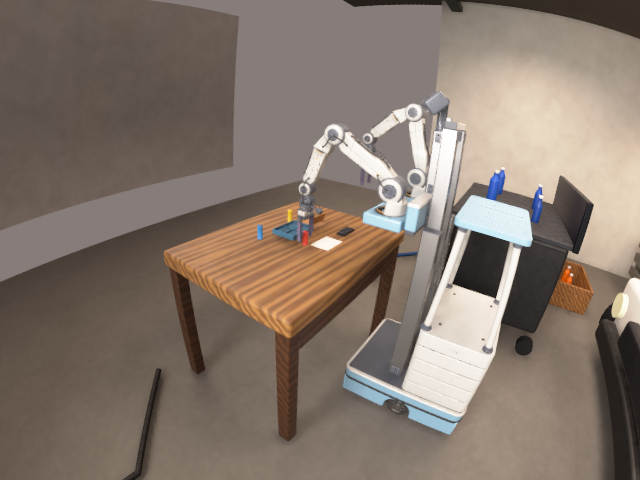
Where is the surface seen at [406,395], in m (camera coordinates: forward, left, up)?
(1.444, -0.438, -0.787)

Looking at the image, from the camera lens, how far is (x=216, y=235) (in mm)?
1609

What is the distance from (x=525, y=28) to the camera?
9.957 feet

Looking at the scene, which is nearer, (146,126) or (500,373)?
(500,373)

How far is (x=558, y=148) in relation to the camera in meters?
3.364

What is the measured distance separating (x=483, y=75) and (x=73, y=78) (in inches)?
245.37

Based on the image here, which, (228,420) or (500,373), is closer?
(228,420)

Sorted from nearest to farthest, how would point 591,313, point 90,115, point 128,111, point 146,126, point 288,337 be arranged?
point 288,337 → point 591,313 → point 90,115 → point 128,111 → point 146,126

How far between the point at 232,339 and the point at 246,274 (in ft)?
3.224

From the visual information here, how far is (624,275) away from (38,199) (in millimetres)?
9096

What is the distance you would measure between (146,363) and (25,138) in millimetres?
4382

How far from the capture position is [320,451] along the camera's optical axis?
133.1 cm

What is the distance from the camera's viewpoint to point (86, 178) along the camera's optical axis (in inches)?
171.96

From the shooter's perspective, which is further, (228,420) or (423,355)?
(228,420)

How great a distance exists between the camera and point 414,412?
145.1 cm

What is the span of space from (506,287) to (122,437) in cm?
192.9

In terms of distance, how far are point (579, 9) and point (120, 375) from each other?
5.799m

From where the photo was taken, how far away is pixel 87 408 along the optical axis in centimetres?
129.6

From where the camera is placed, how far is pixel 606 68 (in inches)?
100.77

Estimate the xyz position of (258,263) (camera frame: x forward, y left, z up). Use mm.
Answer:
(1371, 268, -102)

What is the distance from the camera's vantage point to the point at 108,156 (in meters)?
4.612

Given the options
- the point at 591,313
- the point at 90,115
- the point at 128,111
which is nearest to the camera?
the point at 591,313

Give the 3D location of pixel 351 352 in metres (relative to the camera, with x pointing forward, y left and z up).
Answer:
(2.023, -0.209, -0.747)
